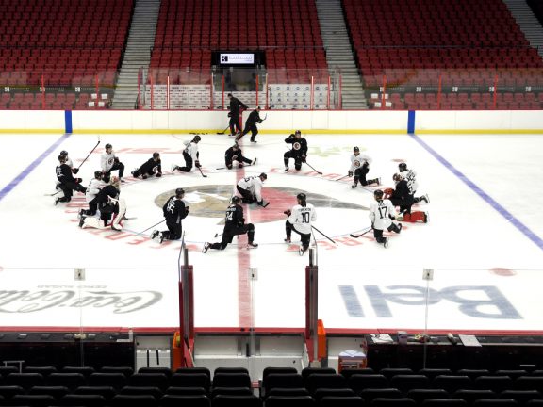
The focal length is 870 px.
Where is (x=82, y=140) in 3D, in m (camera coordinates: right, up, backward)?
(-5.34, 1.77, -24.28)

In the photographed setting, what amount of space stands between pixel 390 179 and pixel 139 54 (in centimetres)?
1453

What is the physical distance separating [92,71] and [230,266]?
50.6ft

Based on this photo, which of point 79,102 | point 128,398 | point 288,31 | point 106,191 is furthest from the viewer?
point 288,31

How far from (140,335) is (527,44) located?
2548cm

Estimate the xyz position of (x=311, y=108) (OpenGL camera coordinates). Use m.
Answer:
(1.22, 2.89, -26.42)

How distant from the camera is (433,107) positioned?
26.4 meters

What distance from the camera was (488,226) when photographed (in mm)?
14896

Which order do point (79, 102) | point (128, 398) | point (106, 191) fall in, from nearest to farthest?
point (128, 398), point (106, 191), point (79, 102)

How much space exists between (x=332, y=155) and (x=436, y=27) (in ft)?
38.3

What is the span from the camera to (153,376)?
701 cm

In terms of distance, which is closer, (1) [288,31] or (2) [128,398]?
(2) [128,398]

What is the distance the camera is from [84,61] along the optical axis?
29078 millimetres

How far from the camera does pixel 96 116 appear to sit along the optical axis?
2582 centimetres

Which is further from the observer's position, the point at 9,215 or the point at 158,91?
the point at 158,91

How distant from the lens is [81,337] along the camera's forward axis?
8580mm

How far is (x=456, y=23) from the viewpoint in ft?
105

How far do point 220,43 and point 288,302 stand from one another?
23.4 m

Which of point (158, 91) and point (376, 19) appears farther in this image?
point (376, 19)

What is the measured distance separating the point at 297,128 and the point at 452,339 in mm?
17741

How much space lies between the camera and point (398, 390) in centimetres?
674

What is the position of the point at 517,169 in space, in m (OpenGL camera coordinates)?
(5.71, 0.80, -20.35)

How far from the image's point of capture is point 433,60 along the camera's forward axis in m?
29.9
